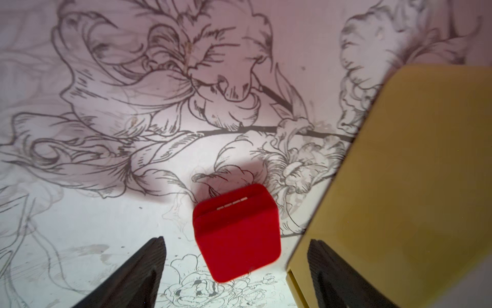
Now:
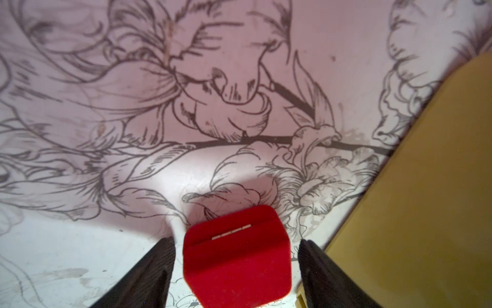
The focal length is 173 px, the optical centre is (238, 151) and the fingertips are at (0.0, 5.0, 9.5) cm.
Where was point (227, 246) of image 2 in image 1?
[229, 213]
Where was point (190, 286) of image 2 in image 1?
[199, 247]
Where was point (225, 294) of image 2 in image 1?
[227, 255]
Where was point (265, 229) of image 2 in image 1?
[258, 198]
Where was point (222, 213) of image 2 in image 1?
[223, 192]
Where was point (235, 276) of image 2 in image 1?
[236, 238]
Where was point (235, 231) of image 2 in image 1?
[235, 203]
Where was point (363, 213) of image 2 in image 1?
[336, 192]
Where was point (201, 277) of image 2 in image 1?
[208, 237]
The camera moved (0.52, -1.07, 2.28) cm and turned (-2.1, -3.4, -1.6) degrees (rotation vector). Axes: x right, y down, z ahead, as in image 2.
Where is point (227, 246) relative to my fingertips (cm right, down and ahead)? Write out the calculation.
Same point in image 1: (229, 213)
Lens distortion: small
With the camera's turn undone = (229, 213) rotated by (2.1, 3.4, 1.6) degrees = (238, 206)
Disparity in y = 206 - 246 = -40 px
Pixels from centre = 206 - 151 = 55 px
Depth = (focal length × move down - pixels from centre × move ahead) / disparity = (173 × (-1.07) - 55 × 2.28) / (-40) = (-185.11 - 125.4) / (-40) = -310.51 / (-40) = 7.8 cm
Right of the camera ≈ -0.5 cm
Down from the camera ≈ 4.0 cm
From the fingertips = (right, down, depth) - fingertips = (-0.5, 4.0, 7.8) - (0.0, 5.0, 9.5) = (-0.5, -1.0, -1.7) cm
Between the fingers? maybe
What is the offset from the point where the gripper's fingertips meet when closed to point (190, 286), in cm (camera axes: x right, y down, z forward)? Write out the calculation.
Same point in image 1: (199, 247)
Lens distortion: small
With the camera's turn undone = (199, 247) rotated by (2.1, 3.4, 1.6) degrees = (208, 237)
Disparity in y = 237 - 286 = -49 px
Pixels from centre = 237 - 151 = 86 px
Depth = (focal length × move down - pixels from centre × move ahead) / disparity = (173 × (-1.07) - 86 × 2.28) / (-49) = (-185.11 - 196.08) / (-49) = -381.19 / (-49) = 7.8 cm
Right of the camera ≈ -2.1 cm
Down from the camera ≈ 5.7 cm
From the fingertips = (right, down, depth) - fingertips = (-2.1, 5.7, 7.8) - (0.0, 5.0, 9.5) = (-2.1, 0.7, -1.7) cm
Between the fingers? maybe
